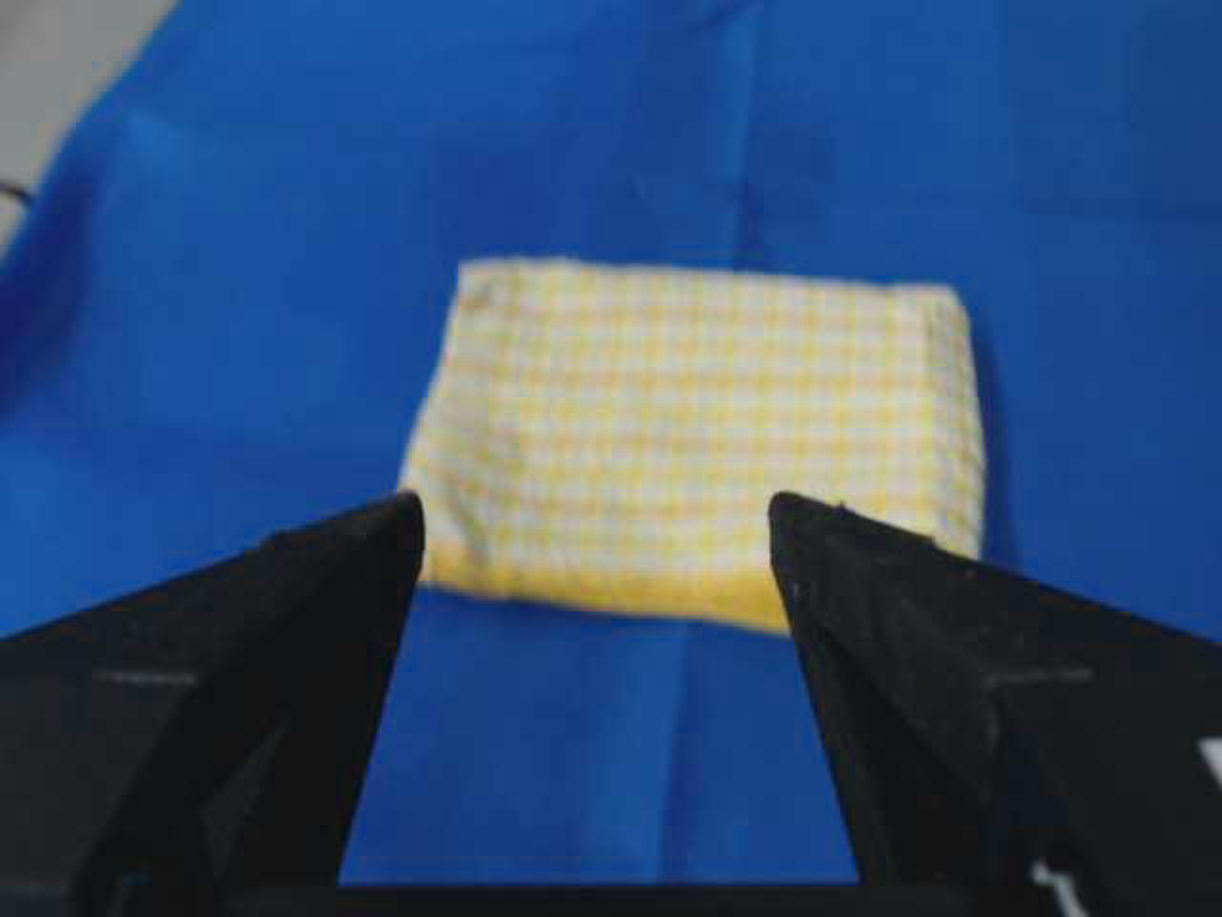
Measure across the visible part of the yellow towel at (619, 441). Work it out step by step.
Real size ≈ 18.2 cm
Edges: (414, 428), (982, 466)
Size in the image = √((982 − 414)² + (466 − 428)²) = 569 px
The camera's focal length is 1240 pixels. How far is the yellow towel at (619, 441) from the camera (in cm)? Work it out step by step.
Distance = focal length × real size / size in the image = 1240 × 18.2 / 569 = 39.7 cm
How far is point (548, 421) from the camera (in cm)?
41.1
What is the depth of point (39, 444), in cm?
43.3
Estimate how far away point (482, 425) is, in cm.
41.0
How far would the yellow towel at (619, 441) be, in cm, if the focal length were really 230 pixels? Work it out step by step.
Distance = focal length × real size / size in the image = 230 × 18.2 / 569 = 7.4 cm
